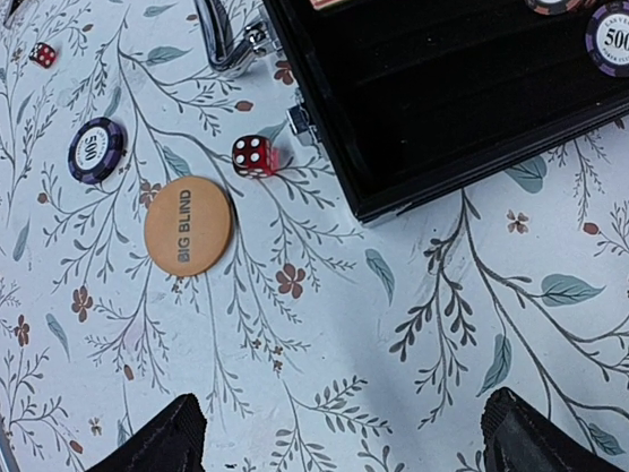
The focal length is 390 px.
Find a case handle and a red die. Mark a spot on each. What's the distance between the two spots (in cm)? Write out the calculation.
Case handle: pixel (230, 59), depth ≈ 17.4 cm
Red die: pixel (252, 153), depth ≈ 16.4 cm
Offset across the image ≈ 5.3 cm
Depth offset = 17.4 - 16.4 = 1.0 cm
Straight-line distance = sqrt(offset across the image^2 + depth offset^2) = sqrt(5.3^2 + 1.0^2) = 5.4 cm
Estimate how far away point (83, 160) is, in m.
0.19
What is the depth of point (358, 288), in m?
0.16
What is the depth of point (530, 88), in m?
0.16
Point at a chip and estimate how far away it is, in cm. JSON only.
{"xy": [100, 142], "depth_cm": 18.8}
